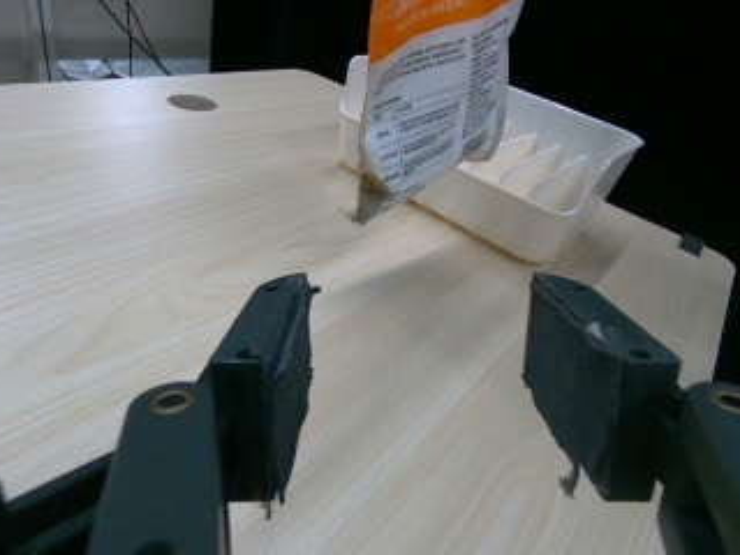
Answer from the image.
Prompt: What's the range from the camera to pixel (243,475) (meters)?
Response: 0.077 m.

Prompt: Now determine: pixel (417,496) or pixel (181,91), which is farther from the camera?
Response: Pixel (181,91).

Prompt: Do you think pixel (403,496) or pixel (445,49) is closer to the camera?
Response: Pixel (403,496).

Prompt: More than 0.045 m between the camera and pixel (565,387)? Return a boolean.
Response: True

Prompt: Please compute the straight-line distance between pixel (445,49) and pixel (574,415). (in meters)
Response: 0.212 m.

